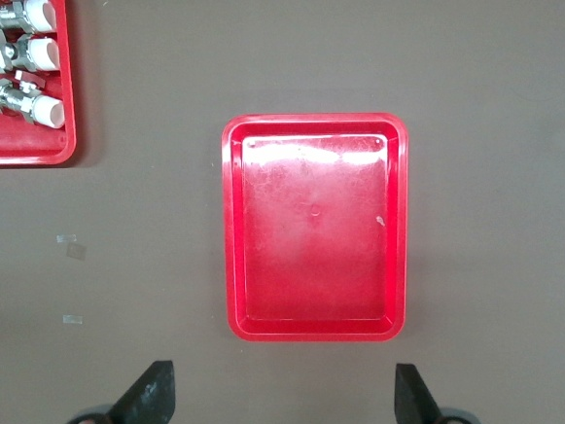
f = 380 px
From the look of it, the tray near (316, 184) is 56.9 centimetres from the camera.
The physical width of the tray near (316, 184) comes out to 26.5 centimetres.
